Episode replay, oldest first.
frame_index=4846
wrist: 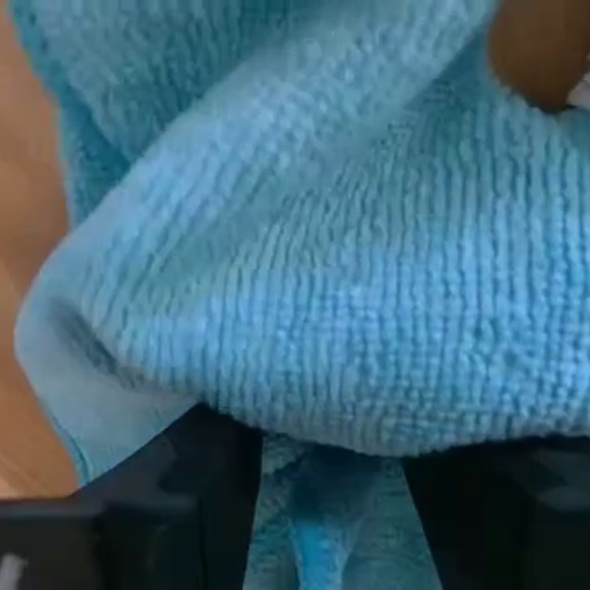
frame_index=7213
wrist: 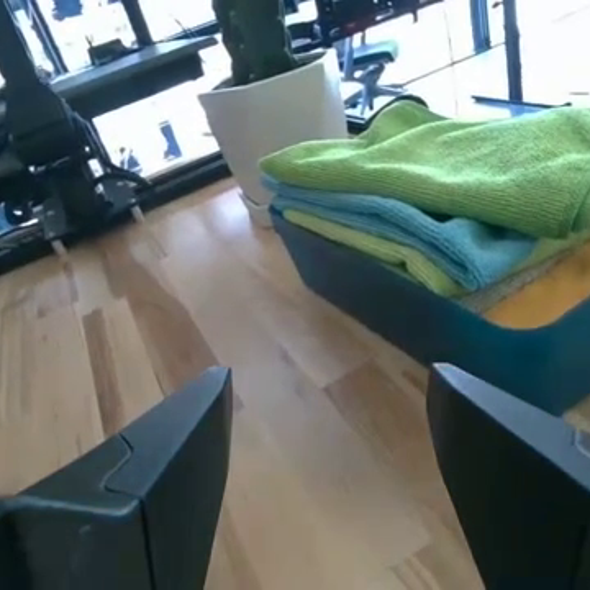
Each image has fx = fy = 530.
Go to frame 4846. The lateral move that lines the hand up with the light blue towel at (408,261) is 8 millimeters to the right.
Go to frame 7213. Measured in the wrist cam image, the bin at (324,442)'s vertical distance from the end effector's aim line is 122 millimeters down.
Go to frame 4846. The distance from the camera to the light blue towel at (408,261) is 74 millimeters.
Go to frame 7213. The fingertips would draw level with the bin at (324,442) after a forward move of 149 millimeters.
